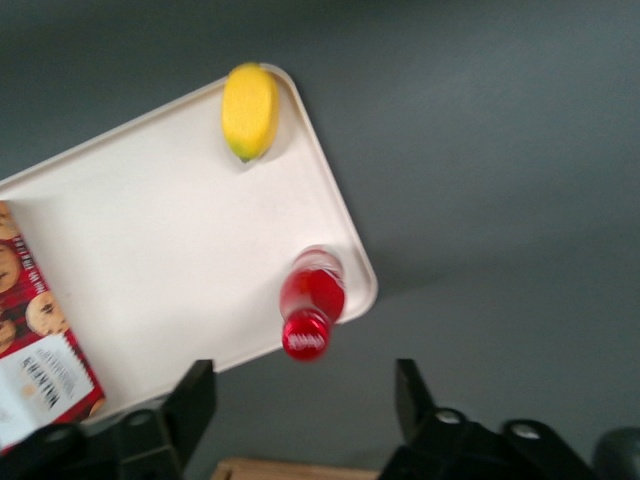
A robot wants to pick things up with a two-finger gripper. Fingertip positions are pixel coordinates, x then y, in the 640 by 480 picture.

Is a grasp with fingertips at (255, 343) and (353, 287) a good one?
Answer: Yes

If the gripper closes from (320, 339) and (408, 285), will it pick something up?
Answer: No

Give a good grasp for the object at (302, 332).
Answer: [[266, 309], [346, 309]]

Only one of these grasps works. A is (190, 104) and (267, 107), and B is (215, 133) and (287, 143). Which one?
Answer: B

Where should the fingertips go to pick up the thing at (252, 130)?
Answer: [[215, 116], [291, 119]]

